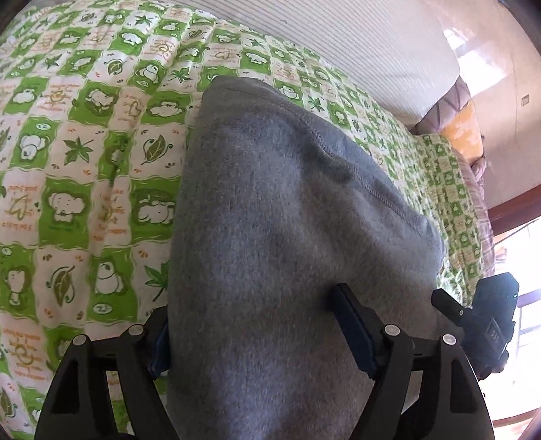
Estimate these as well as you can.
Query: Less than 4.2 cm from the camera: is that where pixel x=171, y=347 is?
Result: nope
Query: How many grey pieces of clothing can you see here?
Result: There is one grey piece of clothing.
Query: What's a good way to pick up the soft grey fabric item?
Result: Pinch a fold or edge of it gently and lift slowly so it doesn't snag or pull up the cover underneath.
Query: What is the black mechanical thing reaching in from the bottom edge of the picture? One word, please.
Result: Gripper
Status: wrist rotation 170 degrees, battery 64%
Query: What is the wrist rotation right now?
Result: 170 degrees
